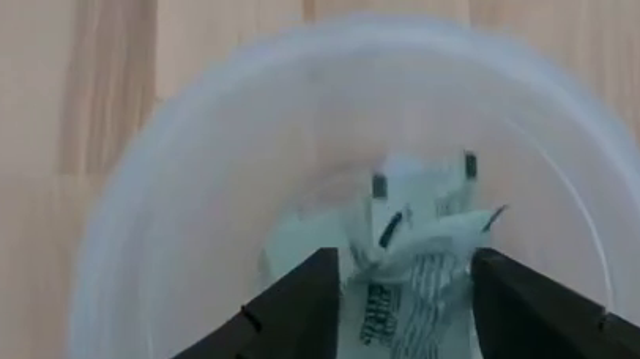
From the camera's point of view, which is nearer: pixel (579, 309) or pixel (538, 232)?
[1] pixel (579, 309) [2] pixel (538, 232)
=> [1]
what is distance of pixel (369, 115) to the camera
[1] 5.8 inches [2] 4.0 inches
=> [1]
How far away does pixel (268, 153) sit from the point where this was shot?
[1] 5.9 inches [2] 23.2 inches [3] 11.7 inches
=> [1]
